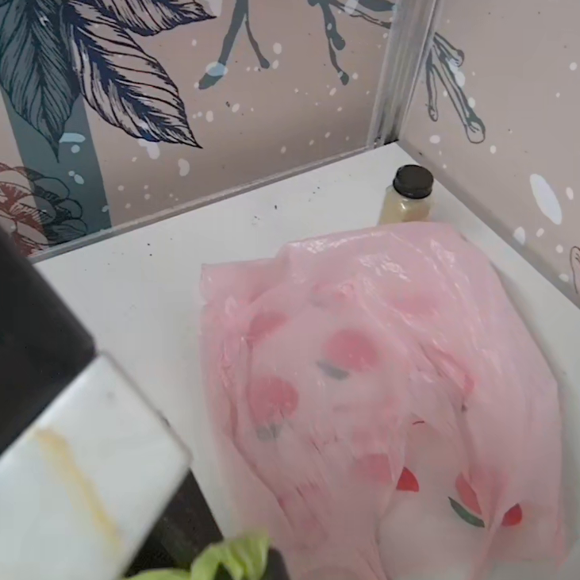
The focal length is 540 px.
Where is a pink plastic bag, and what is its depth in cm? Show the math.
Pixel: (382, 403)
Endpoints: (226, 472), (558, 419)
Size in pixels = √((558 − 226)² + (472 − 419)²) = 336 px
Real size ≈ 30.0 cm
Distance = focal length × real size ÷ size in pixels = 540 × 30.0 ÷ 336 = 48.2 cm
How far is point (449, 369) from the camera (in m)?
0.56
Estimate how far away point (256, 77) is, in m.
0.71
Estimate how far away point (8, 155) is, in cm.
61.3
